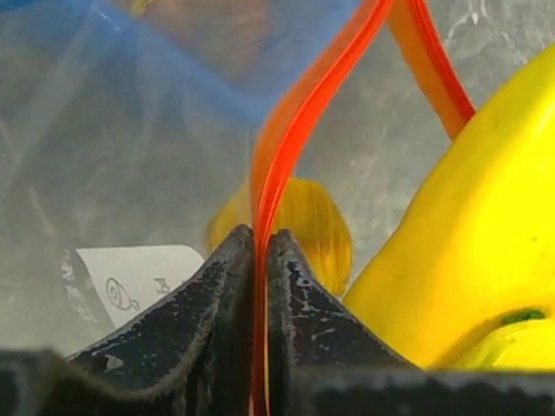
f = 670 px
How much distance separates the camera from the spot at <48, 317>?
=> approx. 14.3 inches
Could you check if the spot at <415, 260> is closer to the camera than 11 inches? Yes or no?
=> yes
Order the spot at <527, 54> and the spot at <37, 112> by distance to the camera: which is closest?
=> the spot at <37, 112>
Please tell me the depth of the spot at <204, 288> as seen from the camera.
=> approx. 4.1 inches
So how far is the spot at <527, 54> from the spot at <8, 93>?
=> approx. 17.7 inches
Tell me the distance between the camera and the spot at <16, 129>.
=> approx. 14.5 inches
